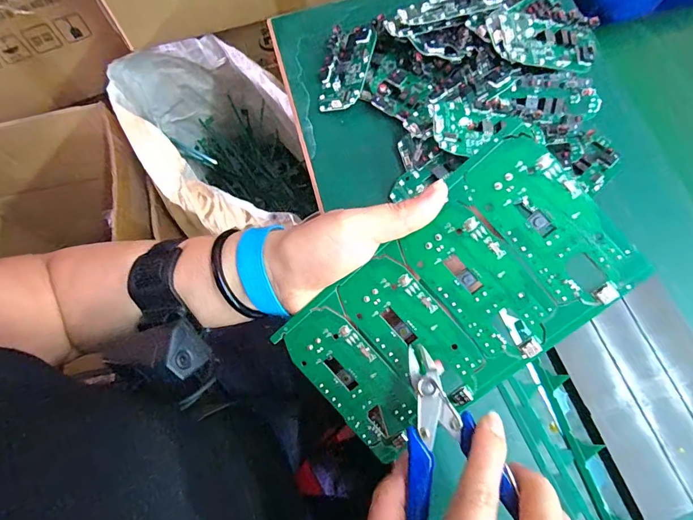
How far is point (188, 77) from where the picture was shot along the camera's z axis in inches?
26.54

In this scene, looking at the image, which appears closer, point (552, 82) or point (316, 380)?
point (316, 380)

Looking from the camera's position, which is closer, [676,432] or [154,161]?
[676,432]

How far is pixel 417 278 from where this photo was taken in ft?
0.766

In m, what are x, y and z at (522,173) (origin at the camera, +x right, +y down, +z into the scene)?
(0.093, -0.046, 0.213)

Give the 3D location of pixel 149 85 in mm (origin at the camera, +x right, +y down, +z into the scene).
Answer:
(-324, -287, 662)

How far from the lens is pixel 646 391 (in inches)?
11.10

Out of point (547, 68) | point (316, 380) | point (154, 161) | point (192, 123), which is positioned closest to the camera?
point (316, 380)

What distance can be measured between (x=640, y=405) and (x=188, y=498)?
0.342 meters

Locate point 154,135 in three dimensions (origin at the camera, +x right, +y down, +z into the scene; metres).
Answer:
(-0.265, -0.172, 0.557)

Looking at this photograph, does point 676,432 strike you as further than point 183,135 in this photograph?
No

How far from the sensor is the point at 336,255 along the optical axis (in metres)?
0.217

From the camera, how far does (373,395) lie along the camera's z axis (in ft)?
0.824

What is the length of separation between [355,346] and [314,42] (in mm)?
314

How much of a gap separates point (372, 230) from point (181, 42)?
0.545m

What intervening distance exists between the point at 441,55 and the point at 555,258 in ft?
0.720

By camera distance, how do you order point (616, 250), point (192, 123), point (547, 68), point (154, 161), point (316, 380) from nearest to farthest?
point (616, 250), point (316, 380), point (547, 68), point (154, 161), point (192, 123)

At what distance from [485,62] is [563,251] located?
0.211 metres

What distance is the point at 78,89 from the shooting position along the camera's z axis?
0.699 meters

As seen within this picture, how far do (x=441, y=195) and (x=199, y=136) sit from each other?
68.1 cm

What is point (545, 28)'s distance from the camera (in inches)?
13.09

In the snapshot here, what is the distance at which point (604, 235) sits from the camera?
0.212 meters

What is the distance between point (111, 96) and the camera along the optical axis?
0.575 metres
